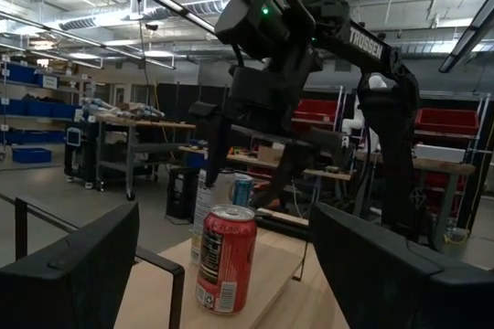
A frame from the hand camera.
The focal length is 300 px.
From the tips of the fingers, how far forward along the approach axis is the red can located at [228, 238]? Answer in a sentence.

Along the tool axis, the red can located at [228, 238] sits beyond the tool tip by 7.5 inches.

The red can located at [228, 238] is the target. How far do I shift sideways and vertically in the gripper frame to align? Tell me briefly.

It's 0.6 inches to the right and 5.3 inches down.

